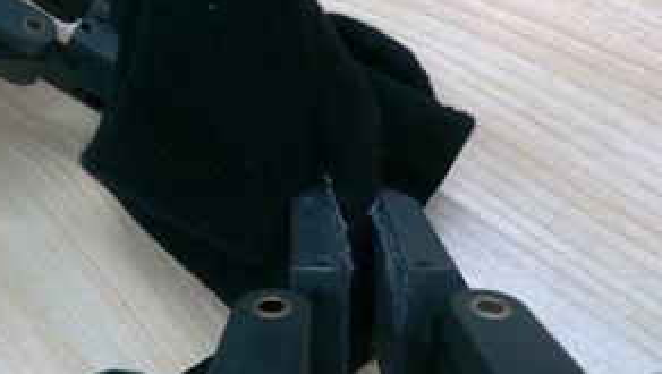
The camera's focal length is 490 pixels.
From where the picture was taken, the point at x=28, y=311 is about 5.3 inches away.
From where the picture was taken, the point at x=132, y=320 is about 5.2 inches away.
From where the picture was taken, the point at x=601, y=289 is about 5.1 inches away.
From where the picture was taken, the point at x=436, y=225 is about 5.5 inches away.
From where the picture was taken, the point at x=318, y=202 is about 3.7 inches away.
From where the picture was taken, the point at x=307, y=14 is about 3.3 inches away.
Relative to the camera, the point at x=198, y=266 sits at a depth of 4.6 inches.
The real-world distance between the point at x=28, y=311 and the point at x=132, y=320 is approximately 1.3 inches.
